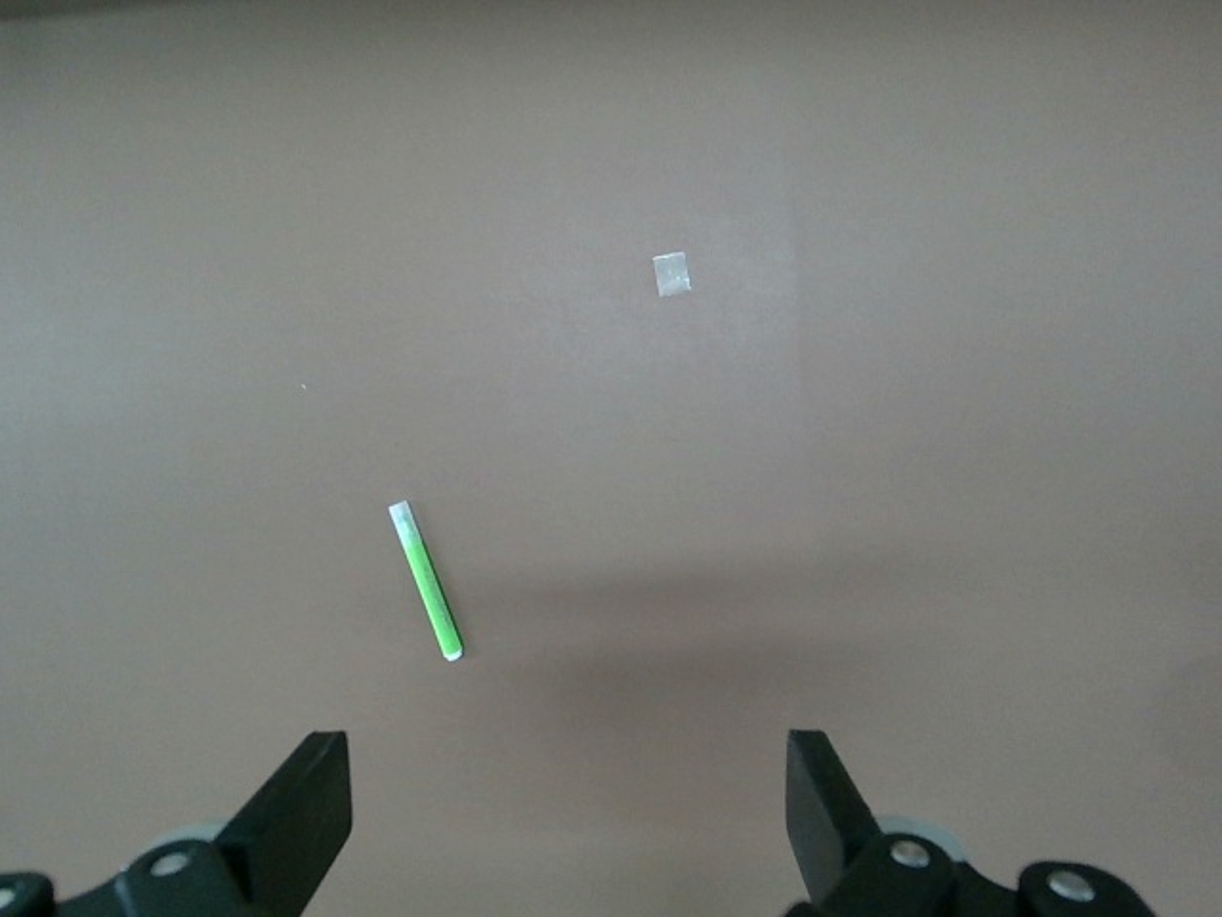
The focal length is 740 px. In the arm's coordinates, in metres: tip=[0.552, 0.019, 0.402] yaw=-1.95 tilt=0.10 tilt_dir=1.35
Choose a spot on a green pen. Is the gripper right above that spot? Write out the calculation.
Green pen: pixel (401, 514)
Going straight down, the gripper lands at: (656, 493)
Gap right in the picture ≈ -0.198 m
Gap up in the picture ≈ -0.016 m
Picture right, in the arm's axes = (cos(yaw), sin(yaw)) = (cos(-1.95), sin(-1.95)) = (-0.370, -0.929)
Picture up, in the arm's axes = (-sin(yaw), cos(yaw)) = (0.929, -0.370)
Move = gap right × picture right + gap up × picture up = -0.198 × (-0.370, -0.929) + (-0.016) × (0.929, -0.370) = (0.058, 0.190) m
Goal = tip + move = (0.552, 0.019) + (0.058, 0.190) = (0.610, 0.209) m
Length of the move = √(0.058² + 0.190²) = 0.199 m
Lined up (within 0.02 m)? 0.199 ≥ 0.02, so no
